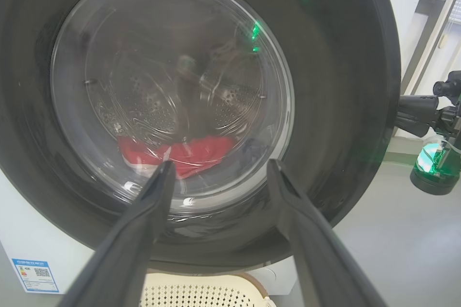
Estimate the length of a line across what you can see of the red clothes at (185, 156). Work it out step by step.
True size ~ 16.3 cm
Endpoints: (124, 158), (224, 156)
Apparent size = sqrt((224 - 124)**2 + (158 - 156)**2) = 100 px
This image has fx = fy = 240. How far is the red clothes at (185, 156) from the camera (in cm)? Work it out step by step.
Depth = focal length * true size / apparent size = 240 * 16.3 / 100 = 39.1 cm
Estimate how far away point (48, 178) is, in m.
0.309
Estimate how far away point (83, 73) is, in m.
0.311
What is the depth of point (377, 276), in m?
0.627
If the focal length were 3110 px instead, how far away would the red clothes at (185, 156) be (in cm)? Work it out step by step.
Depth = focal length * true size / apparent size = 3110 * 16.3 / 100 = 506.9 cm
